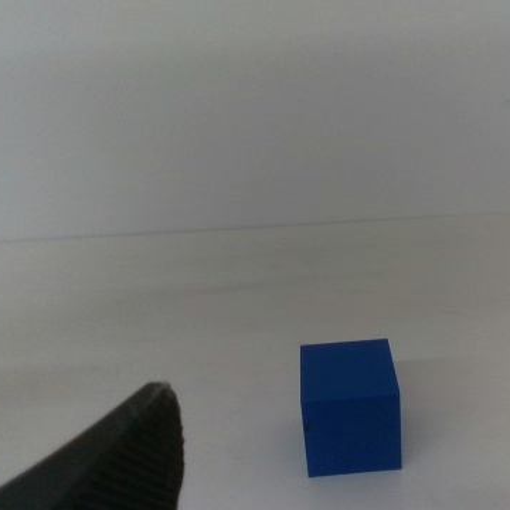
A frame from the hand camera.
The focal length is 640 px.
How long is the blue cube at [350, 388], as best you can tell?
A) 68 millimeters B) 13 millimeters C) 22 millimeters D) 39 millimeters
A) 68 millimeters
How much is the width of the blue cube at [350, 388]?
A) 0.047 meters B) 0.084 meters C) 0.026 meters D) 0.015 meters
A) 0.047 meters
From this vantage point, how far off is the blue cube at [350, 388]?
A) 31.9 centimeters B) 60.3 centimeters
A) 31.9 centimeters
